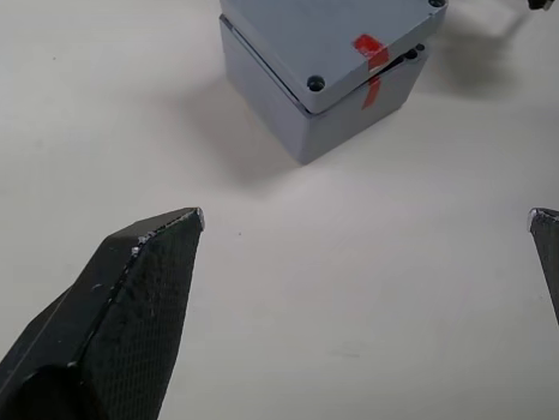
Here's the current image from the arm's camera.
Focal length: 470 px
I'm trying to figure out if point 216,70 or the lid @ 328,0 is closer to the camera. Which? the lid @ 328,0
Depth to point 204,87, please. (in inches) 9.9 inches
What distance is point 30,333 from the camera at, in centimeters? 6.5 centimeters
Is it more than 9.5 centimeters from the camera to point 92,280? no
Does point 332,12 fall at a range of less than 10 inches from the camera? yes
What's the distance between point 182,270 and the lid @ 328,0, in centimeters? 15.3 centimeters
